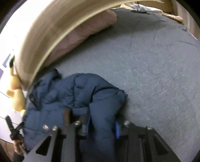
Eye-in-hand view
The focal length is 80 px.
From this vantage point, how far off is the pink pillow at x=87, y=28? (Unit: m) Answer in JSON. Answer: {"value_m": 0.258}
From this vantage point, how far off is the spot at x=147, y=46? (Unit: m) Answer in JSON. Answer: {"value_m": 0.164}
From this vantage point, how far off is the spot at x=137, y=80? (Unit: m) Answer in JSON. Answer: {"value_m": 0.138}
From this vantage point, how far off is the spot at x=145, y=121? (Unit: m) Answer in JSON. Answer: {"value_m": 0.100}
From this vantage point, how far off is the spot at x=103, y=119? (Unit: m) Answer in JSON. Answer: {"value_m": 0.089}
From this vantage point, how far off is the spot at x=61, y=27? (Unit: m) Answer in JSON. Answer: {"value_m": 0.193}
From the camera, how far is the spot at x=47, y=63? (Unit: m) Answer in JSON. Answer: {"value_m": 0.353}
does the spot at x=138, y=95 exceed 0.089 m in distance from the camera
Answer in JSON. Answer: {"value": true}
